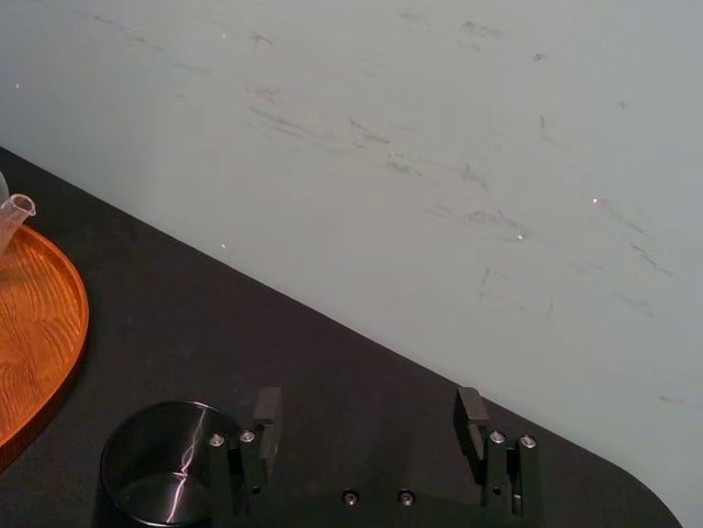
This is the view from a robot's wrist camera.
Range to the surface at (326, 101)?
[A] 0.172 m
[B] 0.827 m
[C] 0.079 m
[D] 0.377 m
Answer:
[D]
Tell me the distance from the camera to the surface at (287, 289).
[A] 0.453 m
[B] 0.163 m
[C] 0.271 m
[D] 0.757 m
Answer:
[A]
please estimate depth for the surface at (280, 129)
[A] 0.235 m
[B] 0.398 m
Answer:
[B]
